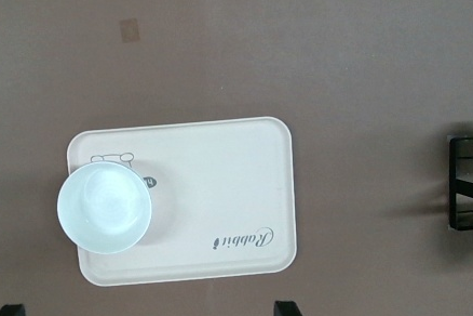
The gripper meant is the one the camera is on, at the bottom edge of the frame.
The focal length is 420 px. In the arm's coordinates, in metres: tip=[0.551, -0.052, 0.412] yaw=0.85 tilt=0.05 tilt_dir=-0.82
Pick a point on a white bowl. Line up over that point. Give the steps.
White bowl: at (104, 200)
Going straight down, the gripper lands at: (172, 156)
Gap right in the image ≈ -0.093 m
Gap up in the image ≈ -0.056 m
Image right, in the arm's axes = (cos(yaw), sin(yaw)) = (cos(0.85), sin(0.85)) = (0.660, 0.751)
Image up, in the arm's axes = (-sin(yaw), cos(yaw)) = (-0.751, 0.660)
Move = gap right * image right + gap up * image up = -0.093 * (0.660, 0.751) + (-0.056) * (-0.751, 0.660) = (-0.019, -0.107) m
Goal = tip + move = (0.551, -0.052) + (-0.019, -0.107) = (0.532, -0.159) m
Distance to move = sqrt((-0.019)^2 + (-0.107)^2) = 0.109 m
Lined up before moving (within 0.02 m)? 0.109 >= 0.02, so no
